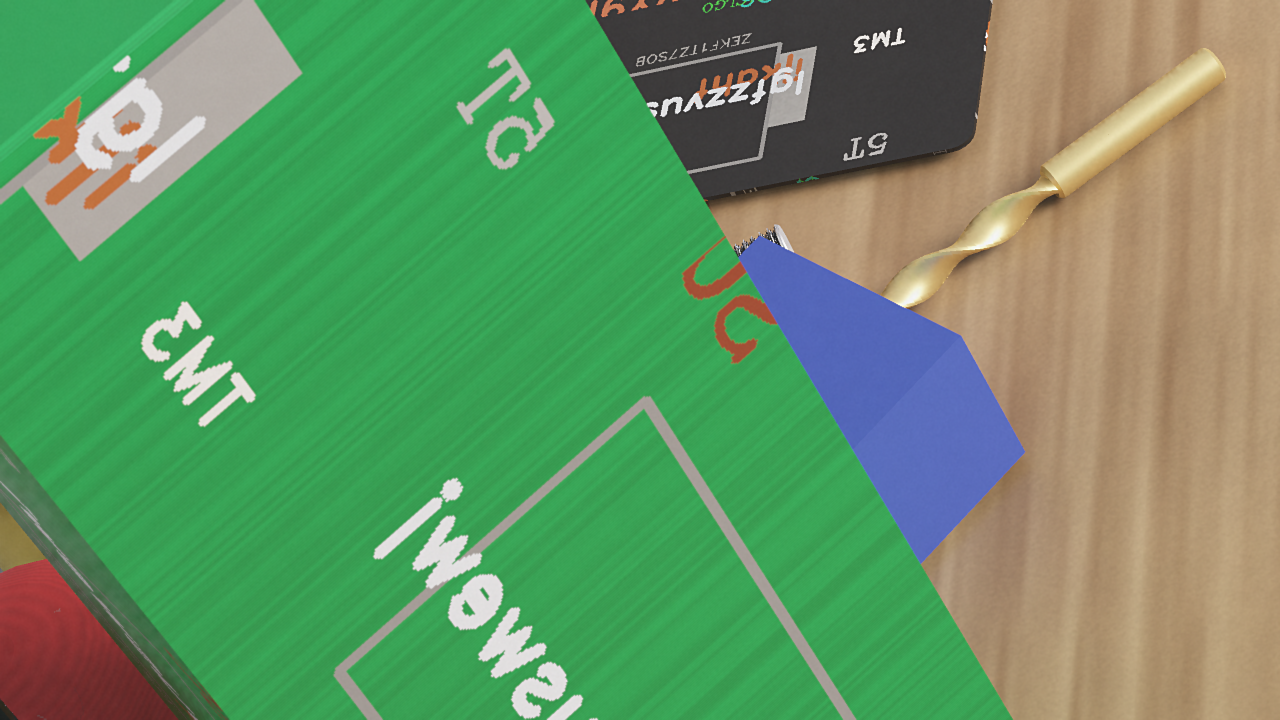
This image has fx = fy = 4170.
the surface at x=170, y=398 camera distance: 383 mm
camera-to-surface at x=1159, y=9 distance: 623 mm
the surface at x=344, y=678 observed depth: 409 mm
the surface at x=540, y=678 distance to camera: 423 mm
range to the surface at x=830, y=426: 431 mm
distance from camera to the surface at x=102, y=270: 373 mm
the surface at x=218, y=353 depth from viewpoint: 384 mm
